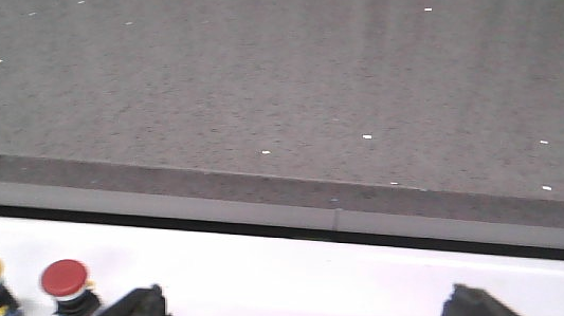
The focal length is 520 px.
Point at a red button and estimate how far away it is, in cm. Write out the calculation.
Position in the image: (65, 277)
Edge pixels: (41, 277), (86, 277)
Apparent size = 86 - 41 = 45 px
Actual size: about 3.6 cm
Distance from the camera = focal length * actual size / apparent size = 520 * 3.6 / 45 = 41.6 cm
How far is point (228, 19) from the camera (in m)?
0.745
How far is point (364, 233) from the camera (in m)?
0.593
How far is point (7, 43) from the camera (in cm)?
65.4
